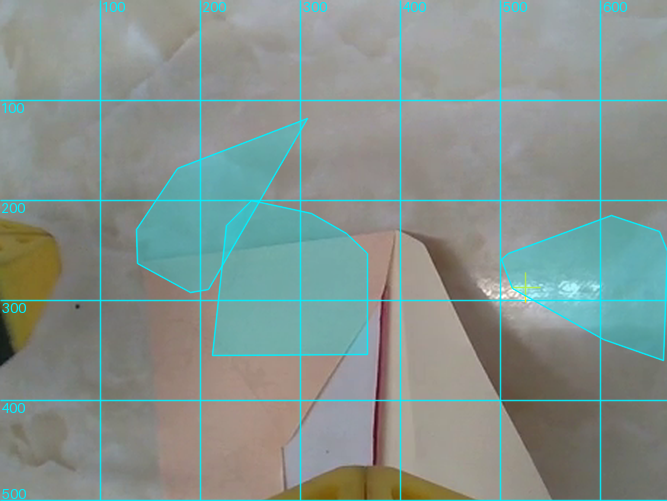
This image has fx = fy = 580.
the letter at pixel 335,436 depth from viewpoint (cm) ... 20
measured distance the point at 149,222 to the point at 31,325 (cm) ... 6
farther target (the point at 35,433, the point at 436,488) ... point at 35,433
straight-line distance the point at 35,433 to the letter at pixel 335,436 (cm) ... 16
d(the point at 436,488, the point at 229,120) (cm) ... 17
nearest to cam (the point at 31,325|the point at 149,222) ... point at 31,325
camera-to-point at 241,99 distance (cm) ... 22
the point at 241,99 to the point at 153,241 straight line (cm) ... 7
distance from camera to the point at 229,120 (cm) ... 22
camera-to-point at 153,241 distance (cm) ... 24
